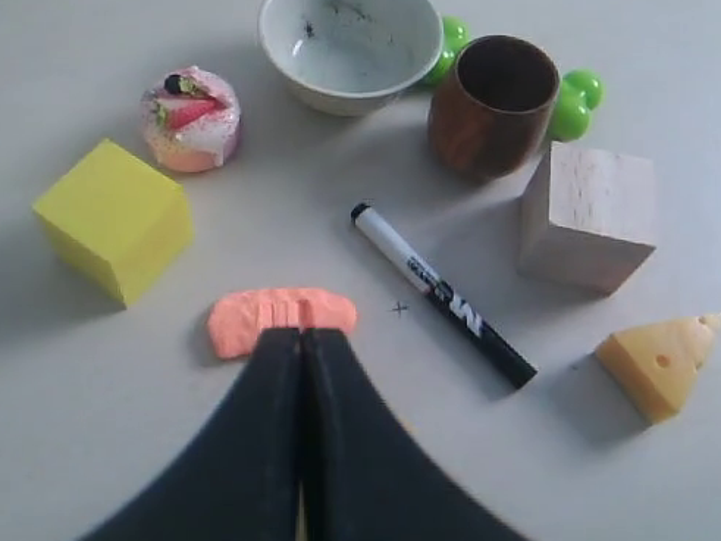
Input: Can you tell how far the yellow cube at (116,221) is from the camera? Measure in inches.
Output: 15.6 in
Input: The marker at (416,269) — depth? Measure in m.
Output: 0.441 m
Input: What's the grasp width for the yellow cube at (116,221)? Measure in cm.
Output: 7.8 cm
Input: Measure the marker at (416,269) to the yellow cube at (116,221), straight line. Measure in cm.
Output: 18.0 cm
